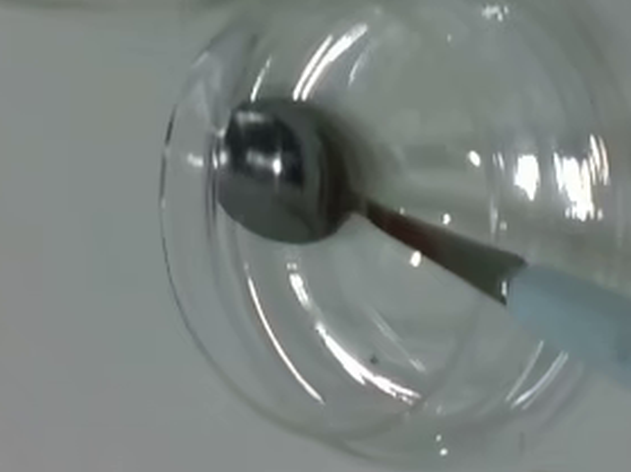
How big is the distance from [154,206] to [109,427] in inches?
2.01

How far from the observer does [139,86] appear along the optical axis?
11.10 inches

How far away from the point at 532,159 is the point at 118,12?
0.106 meters

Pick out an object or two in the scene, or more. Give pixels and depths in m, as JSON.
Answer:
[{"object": "lid", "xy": [360, 366], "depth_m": 0.248}]

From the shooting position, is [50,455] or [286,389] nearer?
[286,389]

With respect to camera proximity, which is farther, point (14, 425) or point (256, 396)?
point (14, 425)

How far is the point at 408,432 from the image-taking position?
24.1 cm

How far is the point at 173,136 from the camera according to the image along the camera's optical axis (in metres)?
0.276

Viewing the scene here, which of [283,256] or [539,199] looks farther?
[283,256]

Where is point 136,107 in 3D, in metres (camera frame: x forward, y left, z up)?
(0.283, 0.037, 0.027)

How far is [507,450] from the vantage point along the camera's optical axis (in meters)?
0.227

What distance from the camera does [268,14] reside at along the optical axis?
256 millimetres

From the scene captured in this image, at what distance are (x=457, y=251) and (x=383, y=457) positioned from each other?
0.136 feet

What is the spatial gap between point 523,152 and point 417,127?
0.072 feet

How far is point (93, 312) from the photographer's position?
0.298 meters

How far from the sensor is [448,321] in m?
0.233

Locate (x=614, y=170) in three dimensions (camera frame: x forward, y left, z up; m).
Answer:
(0.209, -0.045, 0.010)

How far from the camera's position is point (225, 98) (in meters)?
0.265
